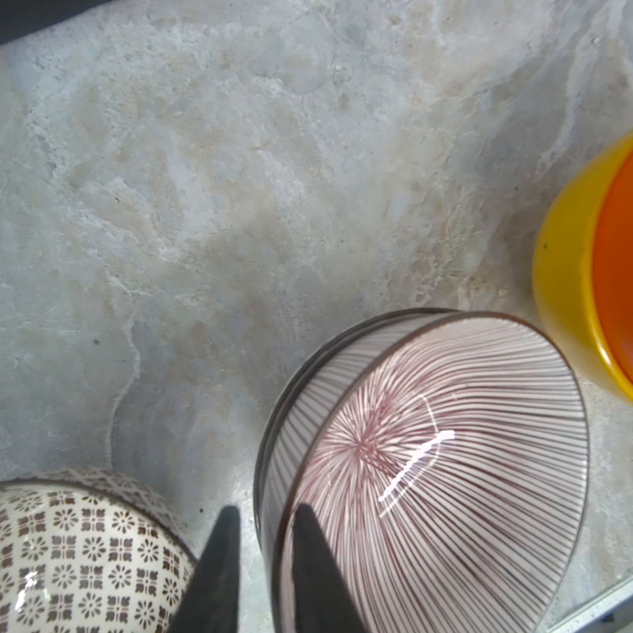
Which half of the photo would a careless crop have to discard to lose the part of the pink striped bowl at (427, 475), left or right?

right

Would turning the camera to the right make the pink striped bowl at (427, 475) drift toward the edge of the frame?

no

